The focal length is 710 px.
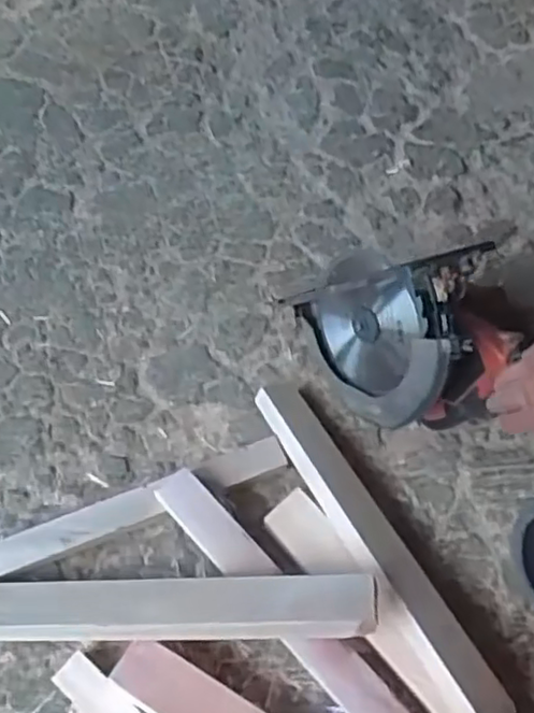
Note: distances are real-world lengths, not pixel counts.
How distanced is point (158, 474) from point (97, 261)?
32.1 cm

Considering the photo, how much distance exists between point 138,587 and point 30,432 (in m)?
0.258

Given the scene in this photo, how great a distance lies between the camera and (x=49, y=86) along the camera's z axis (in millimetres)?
1127

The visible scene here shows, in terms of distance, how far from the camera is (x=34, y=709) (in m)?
0.706

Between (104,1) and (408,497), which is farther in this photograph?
(104,1)

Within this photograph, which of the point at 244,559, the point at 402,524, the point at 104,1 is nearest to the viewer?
the point at 244,559

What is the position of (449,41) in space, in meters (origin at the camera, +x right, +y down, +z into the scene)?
(0.307, -0.530, 1.222)

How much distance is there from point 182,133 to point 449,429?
0.602 m

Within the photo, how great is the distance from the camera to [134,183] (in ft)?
3.432

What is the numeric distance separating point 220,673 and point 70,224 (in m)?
0.629

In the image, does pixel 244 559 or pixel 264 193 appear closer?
pixel 244 559

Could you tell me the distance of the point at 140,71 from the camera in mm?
1147

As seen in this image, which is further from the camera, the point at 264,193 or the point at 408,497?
the point at 264,193

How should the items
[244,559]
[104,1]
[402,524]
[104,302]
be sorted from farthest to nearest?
[104,1] → [104,302] → [402,524] → [244,559]

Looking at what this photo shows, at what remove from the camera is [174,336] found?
3.030ft

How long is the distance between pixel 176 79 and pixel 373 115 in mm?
321

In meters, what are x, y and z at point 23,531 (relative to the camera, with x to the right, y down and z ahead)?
(-0.272, 0.196, 0.773)

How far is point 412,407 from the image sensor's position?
2.466ft

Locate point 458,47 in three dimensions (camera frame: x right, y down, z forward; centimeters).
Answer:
(32.1, -51.9, 122.1)

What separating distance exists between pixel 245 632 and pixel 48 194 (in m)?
0.678

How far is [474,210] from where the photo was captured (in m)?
1.030

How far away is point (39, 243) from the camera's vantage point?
981 mm

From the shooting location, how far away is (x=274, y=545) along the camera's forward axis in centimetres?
78.7
